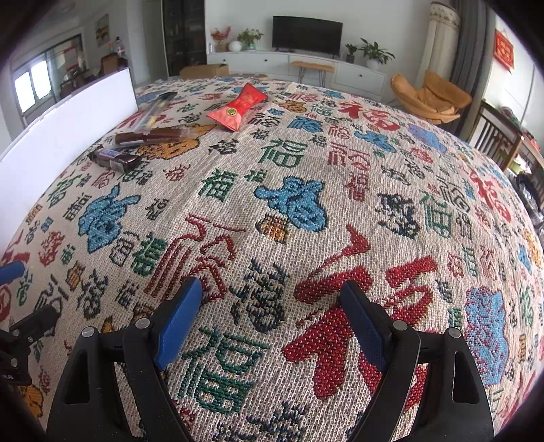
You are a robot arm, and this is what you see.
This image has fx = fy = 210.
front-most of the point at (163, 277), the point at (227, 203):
The point at (163, 277)
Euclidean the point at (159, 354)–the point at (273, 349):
6 cm
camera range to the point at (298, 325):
10 cm
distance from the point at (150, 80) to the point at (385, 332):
450 cm
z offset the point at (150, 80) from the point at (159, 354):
272 cm
